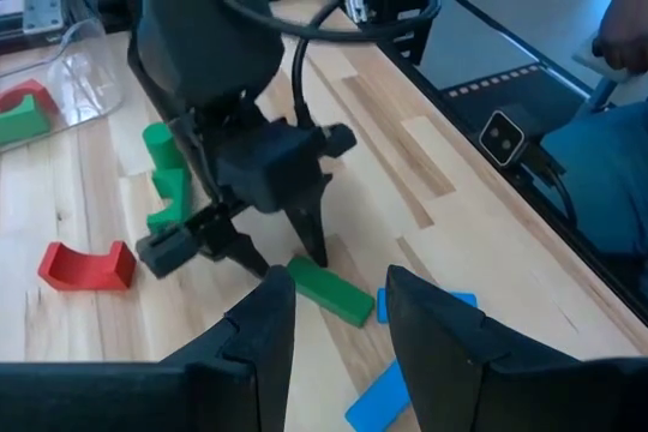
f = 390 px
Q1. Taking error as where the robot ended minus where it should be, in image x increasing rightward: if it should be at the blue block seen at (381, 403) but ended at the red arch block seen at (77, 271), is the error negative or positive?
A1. negative

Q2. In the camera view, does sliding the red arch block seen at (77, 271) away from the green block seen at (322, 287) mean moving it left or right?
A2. left

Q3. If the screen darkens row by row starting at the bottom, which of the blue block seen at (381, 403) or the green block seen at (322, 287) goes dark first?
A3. the blue block

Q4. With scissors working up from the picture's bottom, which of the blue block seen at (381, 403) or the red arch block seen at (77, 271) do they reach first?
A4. the blue block

